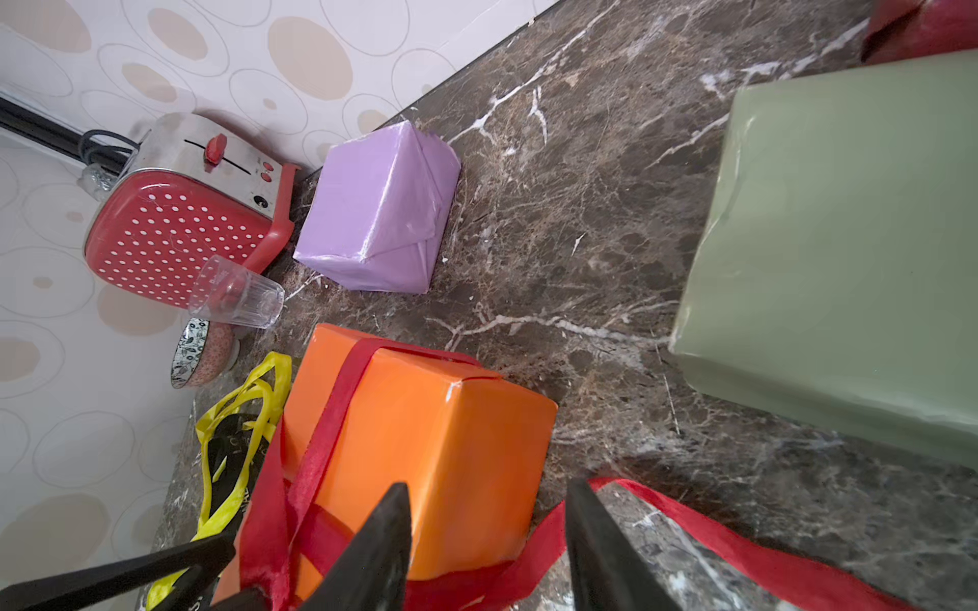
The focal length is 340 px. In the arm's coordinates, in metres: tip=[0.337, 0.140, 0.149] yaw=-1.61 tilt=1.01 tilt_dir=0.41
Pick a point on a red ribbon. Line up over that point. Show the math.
Red ribbon: pixel (803, 582)
Going straight down, the gripper lands at: (621, 479)
Offset right in the image ≈ 0.071 m
Offset up in the image ≈ -0.035 m
Image right, in the arm's axes = (cos(yaw), sin(yaw)) = (cos(-1.61), sin(-1.61)) = (-0.039, -0.999)
Image up, in the arm's axes = (-sin(yaw), cos(yaw)) = (0.999, -0.039)
Move = offset right · image right + offset up · image up = 0.071 · (-0.039, -0.999) + (-0.035) · (0.999, -0.039) = (-0.038, -0.070) m
New position = tip + move = (0.337, 0.140) + (-0.038, -0.070) = (0.299, 0.070) m
Distance to move = √((-0.038)² + (-0.070)²) = 0.080 m
Lined up already (within 0.02 m)? 0.080 ≥ 0.02, so no
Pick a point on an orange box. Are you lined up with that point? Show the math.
Orange box: pixel (446, 429)
Going straight down, the gripper lands at: (621, 479)
Offset right in the image ≈ -0.042 m
Offset up in the image ≈ 0.020 m
Image right, in the arm's axes = (cos(yaw), sin(yaw)) = (cos(-1.61), sin(-1.61)) = (-0.039, -0.999)
Image up, in the arm's axes = (-sin(yaw), cos(yaw)) = (0.999, -0.039)
Move = offset right · image right + offset up · image up = -0.042 · (-0.039, -0.999) + 0.020 · (0.999, -0.039) = (0.022, 0.041) m
New position = tip + move = (0.337, 0.140) + (0.022, 0.041) = (0.359, 0.181) m
Distance to move = √(0.022² + 0.041²) = 0.047 m
Lined up (within 0.02 m)? 0.047 ≥ 0.02, so no
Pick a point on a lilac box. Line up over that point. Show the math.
Lilac box: pixel (372, 232)
Going straight down, the gripper lands at: (621, 479)
Offset right in the image ≈ -0.157 m
Offset up in the image ≈ 0.171 m
Image right, in the arm's axes = (cos(yaw), sin(yaw)) = (cos(-1.61), sin(-1.61)) = (-0.039, -0.999)
Image up, in the arm's axes = (-sin(yaw), cos(yaw)) = (0.999, -0.039)
Move = offset right · image right + offset up · image up = -0.157 · (-0.039, -0.999) + 0.171 · (0.999, -0.039) = (0.177, 0.150) m
New position = tip + move = (0.337, 0.140) + (0.177, 0.150) = (0.514, 0.290) m
Distance to move = √(0.177² + 0.150²) = 0.232 m
Lined up already (within 0.02 m)? 0.232 ≥ 0.02, so no
